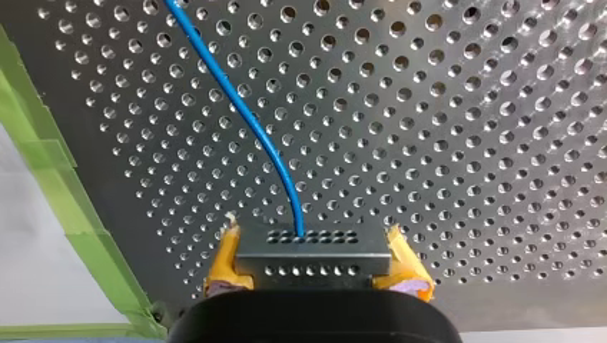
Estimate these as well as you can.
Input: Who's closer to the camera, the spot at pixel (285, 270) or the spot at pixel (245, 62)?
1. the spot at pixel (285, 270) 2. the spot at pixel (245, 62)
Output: 1
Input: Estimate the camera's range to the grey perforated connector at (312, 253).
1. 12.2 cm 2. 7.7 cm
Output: 1
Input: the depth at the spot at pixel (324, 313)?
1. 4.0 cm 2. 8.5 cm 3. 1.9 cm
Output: 2
